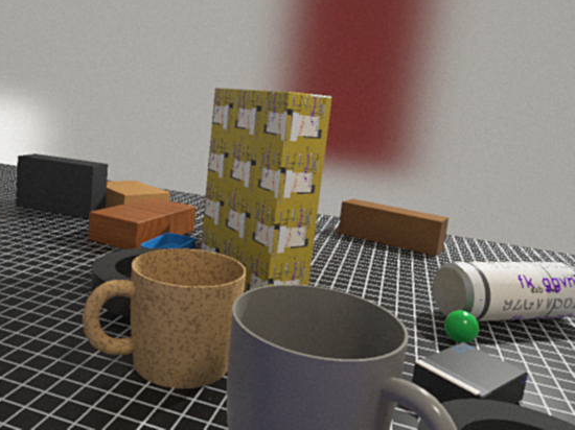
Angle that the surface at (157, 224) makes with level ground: 90 degrees
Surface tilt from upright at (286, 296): 0 degrees
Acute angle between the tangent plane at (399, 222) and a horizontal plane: 90 degrees
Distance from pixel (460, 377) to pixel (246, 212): 22.9 centimetres
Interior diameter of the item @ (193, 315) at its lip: 7.3 centimetres
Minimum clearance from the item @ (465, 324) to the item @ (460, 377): 3.6 centimetres
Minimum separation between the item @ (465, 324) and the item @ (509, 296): 1.5 centimetres
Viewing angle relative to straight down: 78 degrees
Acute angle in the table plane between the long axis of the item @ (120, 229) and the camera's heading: 19 degrees
